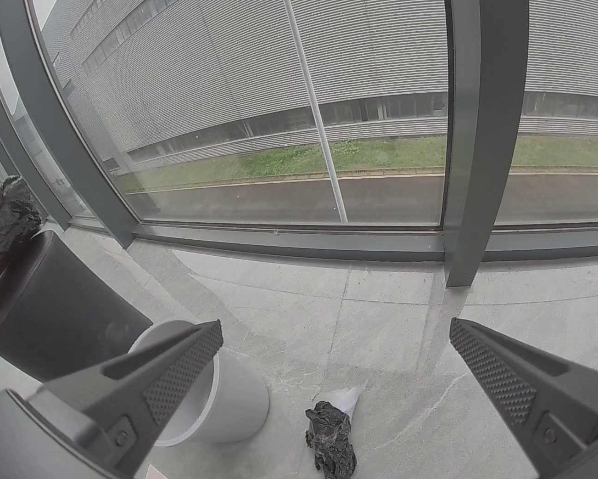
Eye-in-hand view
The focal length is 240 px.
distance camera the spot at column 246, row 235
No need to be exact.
approximately 33 in
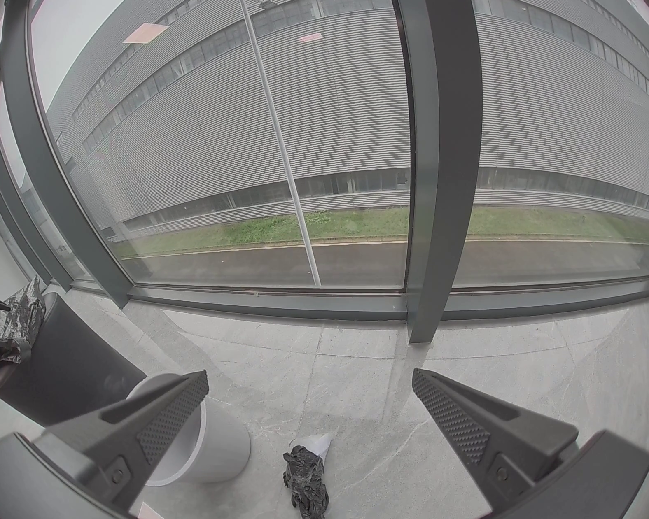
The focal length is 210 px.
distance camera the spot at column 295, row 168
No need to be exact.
approximately 19 in
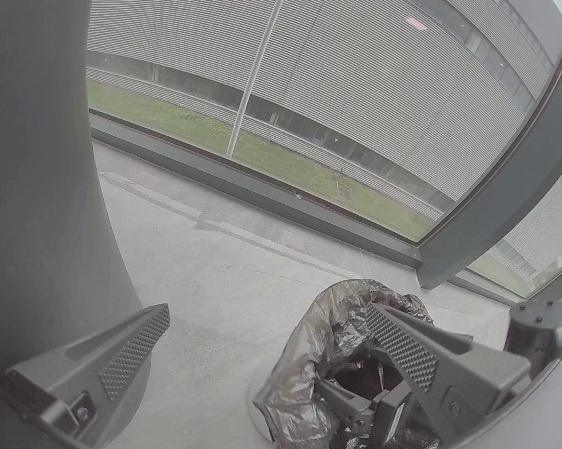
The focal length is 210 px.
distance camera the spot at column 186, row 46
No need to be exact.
approximately 15 in
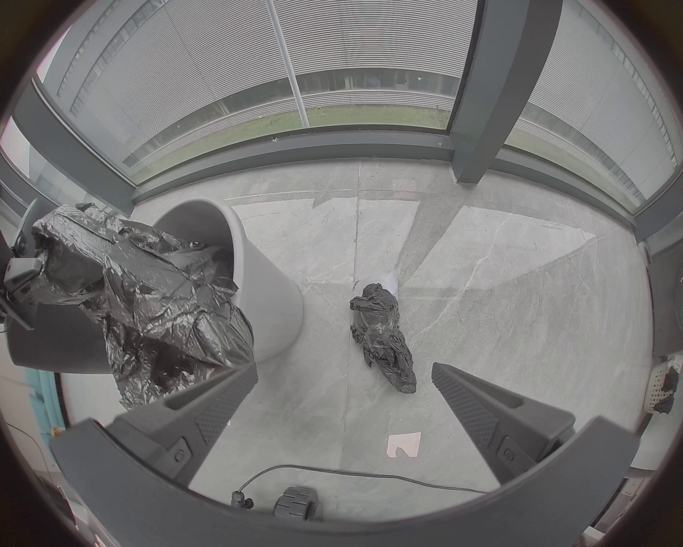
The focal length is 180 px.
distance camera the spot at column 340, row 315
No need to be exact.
approximately 14 in
